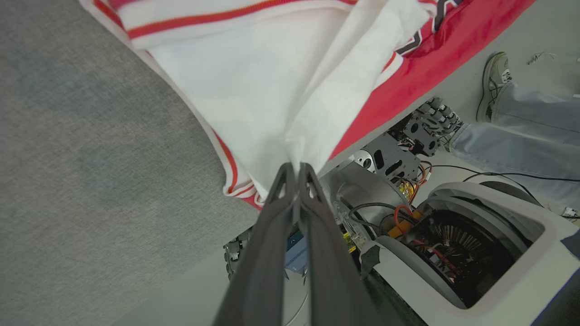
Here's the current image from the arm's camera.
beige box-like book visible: No
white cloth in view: Yes
